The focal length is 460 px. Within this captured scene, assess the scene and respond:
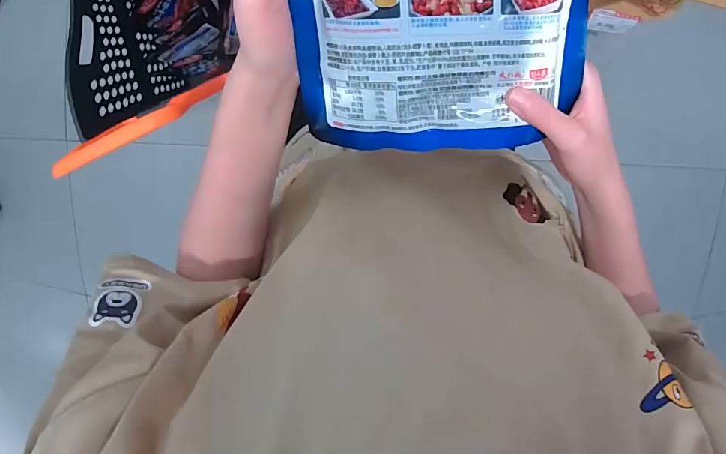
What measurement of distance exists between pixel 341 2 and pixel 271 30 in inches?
1.58

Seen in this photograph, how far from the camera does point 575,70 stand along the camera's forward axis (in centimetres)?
25.1

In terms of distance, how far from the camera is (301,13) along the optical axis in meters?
0.231

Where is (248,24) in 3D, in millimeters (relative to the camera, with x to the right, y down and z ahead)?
(-59, -101, 212)

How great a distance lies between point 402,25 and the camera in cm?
22.3

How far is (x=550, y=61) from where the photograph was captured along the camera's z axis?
239mm

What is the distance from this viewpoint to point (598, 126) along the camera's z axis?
0.255 meters

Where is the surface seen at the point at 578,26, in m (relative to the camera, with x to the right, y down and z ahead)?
(0.130, -0.116, 0.234)

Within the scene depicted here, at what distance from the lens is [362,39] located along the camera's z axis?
0.230m

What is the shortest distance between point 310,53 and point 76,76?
0.763m

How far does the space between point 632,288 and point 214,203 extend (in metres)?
0.329

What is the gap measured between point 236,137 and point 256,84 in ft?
0.142

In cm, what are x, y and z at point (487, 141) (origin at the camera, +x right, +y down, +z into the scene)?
(7.8, -5.2, 27.8)

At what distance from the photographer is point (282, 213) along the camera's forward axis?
1.251 ft

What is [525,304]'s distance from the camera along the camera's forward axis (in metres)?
0.225

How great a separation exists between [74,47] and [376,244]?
85.4 centimetres

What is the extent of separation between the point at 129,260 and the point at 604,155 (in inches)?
13.66

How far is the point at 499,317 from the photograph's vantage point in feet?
0.701
